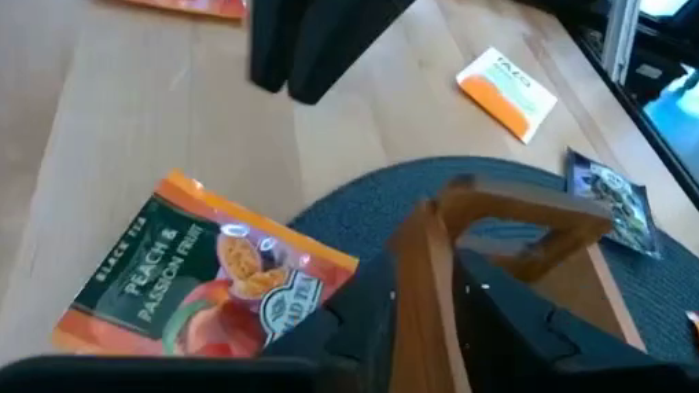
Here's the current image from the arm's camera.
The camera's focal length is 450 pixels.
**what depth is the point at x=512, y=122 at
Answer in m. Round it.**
0.29

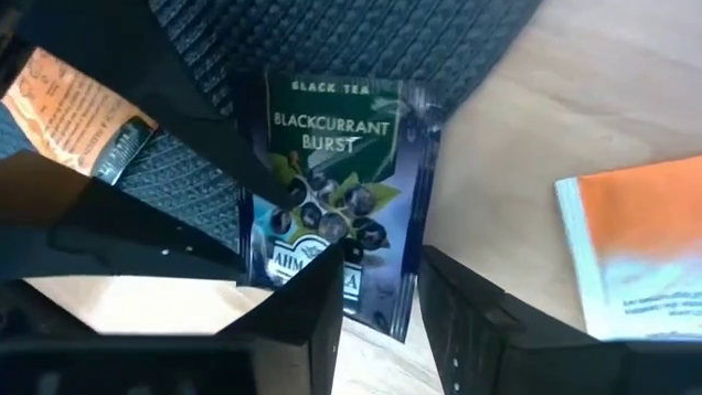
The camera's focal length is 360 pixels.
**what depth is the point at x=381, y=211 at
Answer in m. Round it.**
0.11

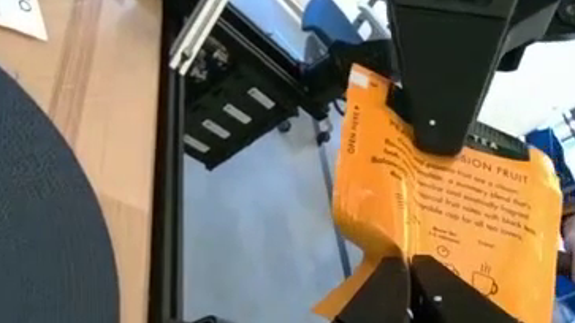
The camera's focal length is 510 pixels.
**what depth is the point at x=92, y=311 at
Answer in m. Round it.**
0.34

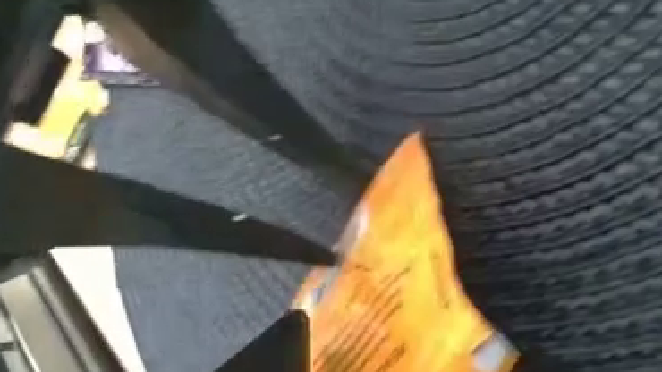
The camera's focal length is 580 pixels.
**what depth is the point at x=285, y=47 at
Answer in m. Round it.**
0.17

